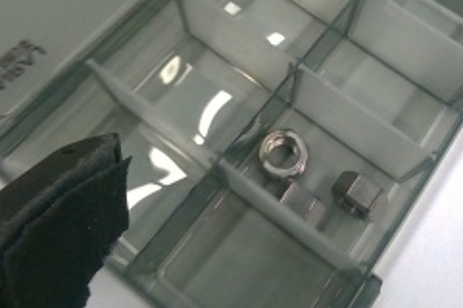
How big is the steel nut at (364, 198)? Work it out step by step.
Real span ≈ 2.4 cm
Endpoints: (336, 179), (381, 209)
Span in pixels = sqrt((381 - 336)^2 + (209 - 179)^2) = 54 px
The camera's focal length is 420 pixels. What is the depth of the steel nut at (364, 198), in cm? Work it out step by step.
Depth = focal length * real span / span in pixels = 420 * 2.4 / 54 = 18.7 cm
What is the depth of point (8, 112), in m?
0.169
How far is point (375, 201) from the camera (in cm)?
18.2
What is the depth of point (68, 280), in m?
0.068
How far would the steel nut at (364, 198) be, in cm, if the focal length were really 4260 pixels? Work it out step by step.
Depth = focal length * real span / span in pixels = 4260 * 2.4 / 54 = 189.3 cm
